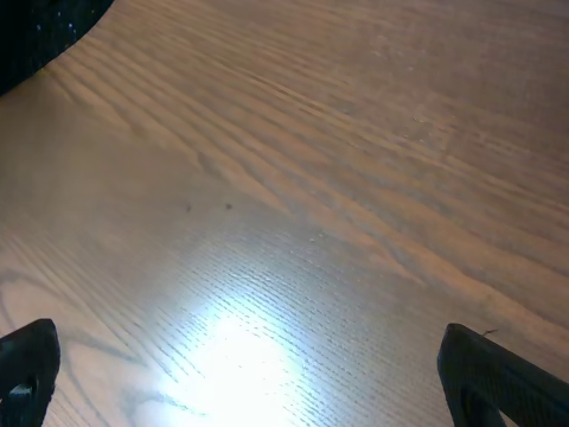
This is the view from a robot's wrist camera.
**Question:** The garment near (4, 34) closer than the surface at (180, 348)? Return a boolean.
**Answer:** false

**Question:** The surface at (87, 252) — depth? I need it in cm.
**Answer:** roughly 36.4 cm

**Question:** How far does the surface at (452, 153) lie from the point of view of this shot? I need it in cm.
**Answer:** roughly 28.1 cm

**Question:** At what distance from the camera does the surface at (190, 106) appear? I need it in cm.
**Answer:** roughly 34.1 cm

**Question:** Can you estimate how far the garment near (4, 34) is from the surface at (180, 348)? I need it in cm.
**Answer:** roughly 39.3 cm

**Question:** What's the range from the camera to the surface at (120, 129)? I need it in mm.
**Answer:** roughly 361 mm

